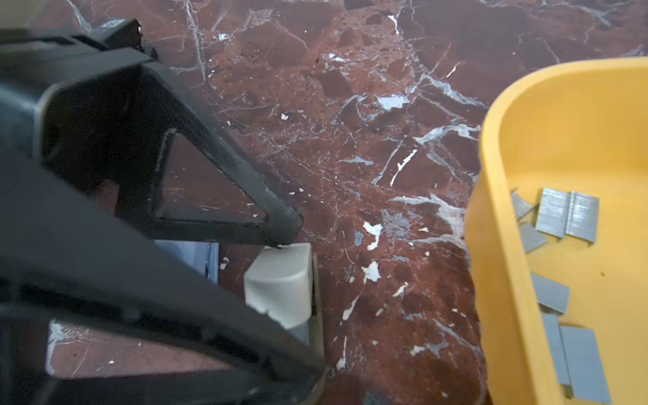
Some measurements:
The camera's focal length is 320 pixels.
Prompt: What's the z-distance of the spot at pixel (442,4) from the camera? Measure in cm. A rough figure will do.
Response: 30

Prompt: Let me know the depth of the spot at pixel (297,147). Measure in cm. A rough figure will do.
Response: 22

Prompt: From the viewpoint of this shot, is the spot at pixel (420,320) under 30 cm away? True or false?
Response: True.

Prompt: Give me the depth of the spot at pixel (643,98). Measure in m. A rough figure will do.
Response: 0.15

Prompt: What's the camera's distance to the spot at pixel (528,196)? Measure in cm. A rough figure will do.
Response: 19

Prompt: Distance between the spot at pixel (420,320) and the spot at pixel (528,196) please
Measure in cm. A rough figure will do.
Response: 9

